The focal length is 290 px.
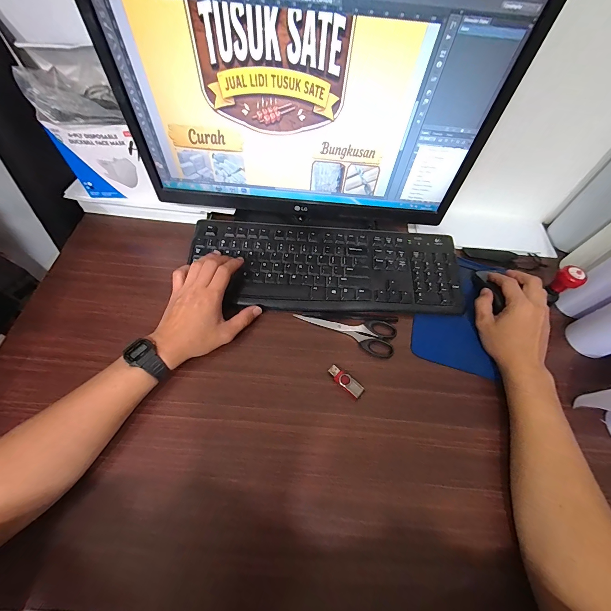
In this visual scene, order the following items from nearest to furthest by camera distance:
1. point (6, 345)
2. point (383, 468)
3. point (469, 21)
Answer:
point (469, 21), point (383, 468), point (6, 345)

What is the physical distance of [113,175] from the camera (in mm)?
445

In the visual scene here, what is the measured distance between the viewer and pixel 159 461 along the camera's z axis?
13.18 inches

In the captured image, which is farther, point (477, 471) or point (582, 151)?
point (582, 151)

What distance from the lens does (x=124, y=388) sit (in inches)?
12.98

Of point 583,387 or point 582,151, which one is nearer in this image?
point 583,387

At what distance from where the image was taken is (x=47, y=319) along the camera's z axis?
1.339 feet

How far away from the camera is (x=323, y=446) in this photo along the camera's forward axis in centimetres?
35.9

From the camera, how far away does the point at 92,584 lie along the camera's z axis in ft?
0.93

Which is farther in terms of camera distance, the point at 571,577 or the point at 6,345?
the point at 6,345

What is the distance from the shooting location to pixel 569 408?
1.320ft

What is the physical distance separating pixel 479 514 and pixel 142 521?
0.38 meters

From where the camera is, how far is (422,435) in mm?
366

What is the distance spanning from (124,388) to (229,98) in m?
0.35

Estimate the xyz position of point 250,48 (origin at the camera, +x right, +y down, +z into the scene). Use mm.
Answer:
(-56, -258, 288)

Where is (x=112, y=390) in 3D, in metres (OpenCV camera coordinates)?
(-0.218, 0.096, 0.323)

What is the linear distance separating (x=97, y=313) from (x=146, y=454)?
223 millimetres

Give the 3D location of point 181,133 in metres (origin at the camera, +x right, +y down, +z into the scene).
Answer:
(-0.158, -0.218, 0.363)

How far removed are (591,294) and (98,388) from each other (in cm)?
68.7

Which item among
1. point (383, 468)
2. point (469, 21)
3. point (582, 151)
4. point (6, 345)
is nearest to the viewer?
point (469, 21)

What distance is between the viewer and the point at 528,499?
314mm

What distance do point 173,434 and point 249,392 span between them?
0.333 ft

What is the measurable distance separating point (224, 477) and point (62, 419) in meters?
0.18
